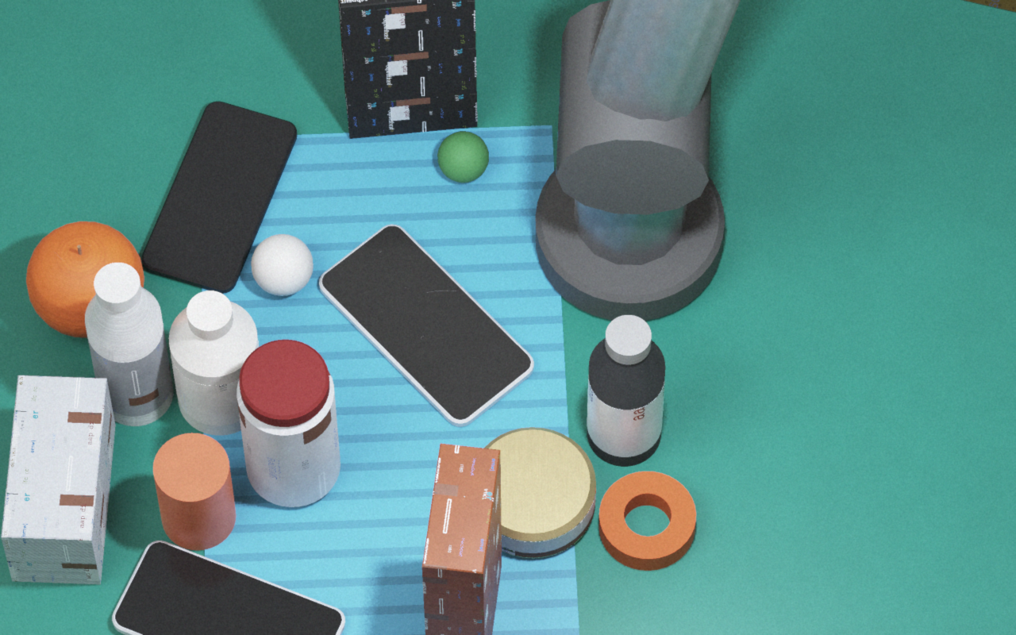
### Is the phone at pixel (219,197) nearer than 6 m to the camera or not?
yes

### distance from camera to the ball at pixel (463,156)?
around 3.05 m

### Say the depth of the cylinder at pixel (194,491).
around 2.88 m

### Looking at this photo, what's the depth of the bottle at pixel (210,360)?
around 2.90 m

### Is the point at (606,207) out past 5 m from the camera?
no

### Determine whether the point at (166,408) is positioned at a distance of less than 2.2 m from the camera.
no

